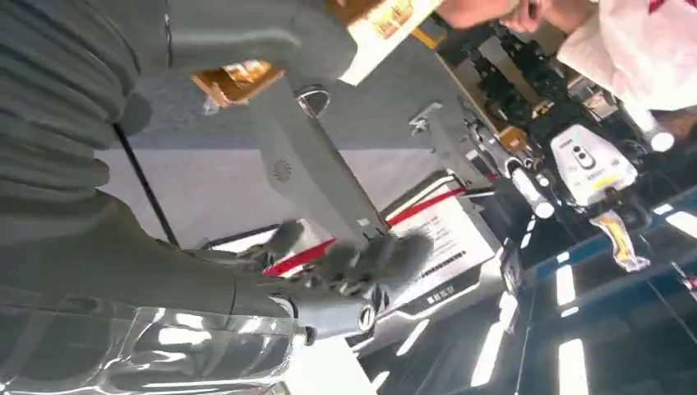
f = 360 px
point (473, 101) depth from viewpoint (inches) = 82.4
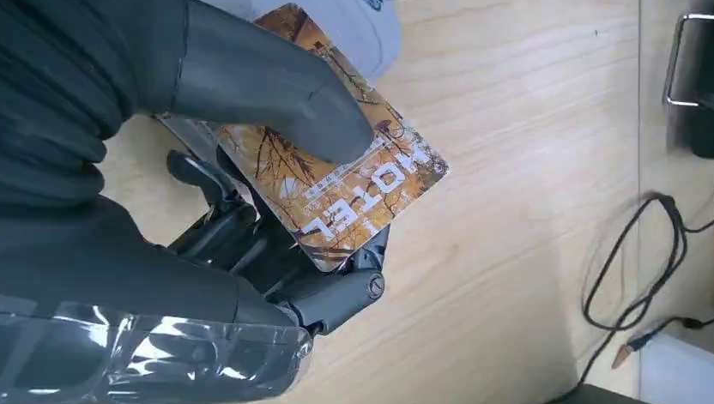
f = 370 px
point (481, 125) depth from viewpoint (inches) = 10.1
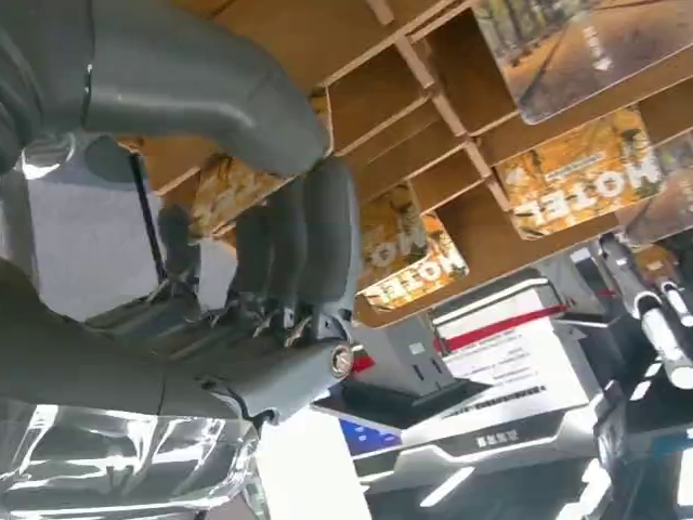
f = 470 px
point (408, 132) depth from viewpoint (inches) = 7.3
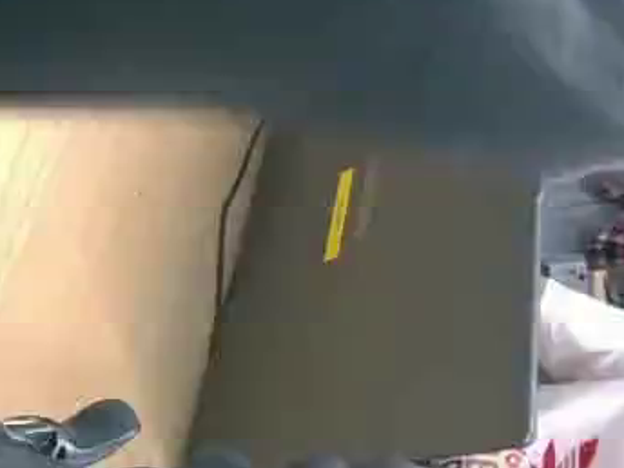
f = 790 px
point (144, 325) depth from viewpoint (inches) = 19.3
